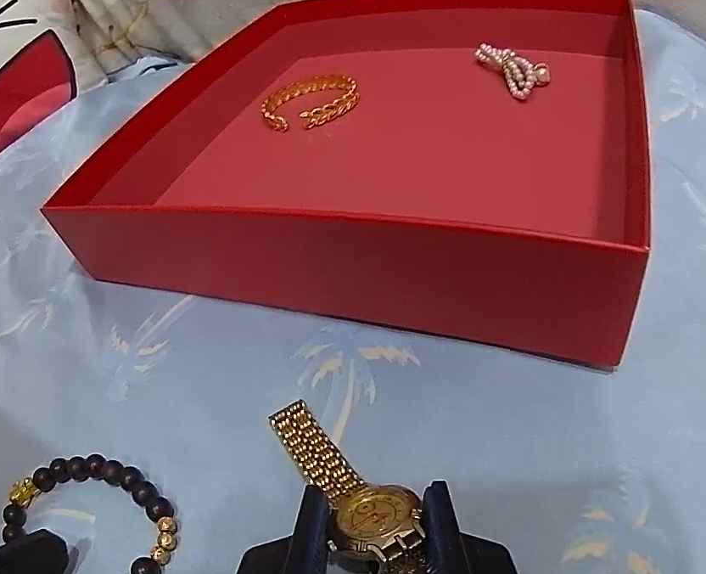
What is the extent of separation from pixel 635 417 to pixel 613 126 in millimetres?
159

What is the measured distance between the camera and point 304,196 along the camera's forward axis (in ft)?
0.797

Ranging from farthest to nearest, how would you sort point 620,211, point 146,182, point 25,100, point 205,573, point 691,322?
point 25,100, point 146,182, point 620,211, point 691,322, point 205,573

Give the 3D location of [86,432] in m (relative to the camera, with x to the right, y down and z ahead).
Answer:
(-0.097, 0.049, 0.167)

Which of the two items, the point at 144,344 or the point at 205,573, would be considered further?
the point at 144,344

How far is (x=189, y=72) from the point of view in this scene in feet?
0.936

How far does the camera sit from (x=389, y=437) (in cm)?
14.6

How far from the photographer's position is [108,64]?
1.881ft

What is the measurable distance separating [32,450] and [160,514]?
0.073 m

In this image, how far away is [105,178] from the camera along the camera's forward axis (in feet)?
0.799

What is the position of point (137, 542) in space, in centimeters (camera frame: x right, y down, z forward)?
(-6.4, 7.2, 13.1)

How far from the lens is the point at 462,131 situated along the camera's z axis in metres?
0.251

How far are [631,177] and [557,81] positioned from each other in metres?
0.119

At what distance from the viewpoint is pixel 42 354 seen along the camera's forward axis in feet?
0.674

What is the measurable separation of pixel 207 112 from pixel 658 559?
315mm

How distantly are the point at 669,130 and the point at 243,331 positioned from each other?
228mm

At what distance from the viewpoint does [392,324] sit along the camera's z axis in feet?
0.569

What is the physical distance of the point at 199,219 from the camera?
0.169 m

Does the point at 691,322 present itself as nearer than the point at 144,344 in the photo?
Yes

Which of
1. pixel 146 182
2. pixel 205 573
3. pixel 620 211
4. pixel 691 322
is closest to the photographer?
pixel 205 573

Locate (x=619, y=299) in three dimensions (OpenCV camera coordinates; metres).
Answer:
(0.068, 0.001, 0.124)

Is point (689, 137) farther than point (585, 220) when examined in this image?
Yes

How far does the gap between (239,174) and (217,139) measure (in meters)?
0.055
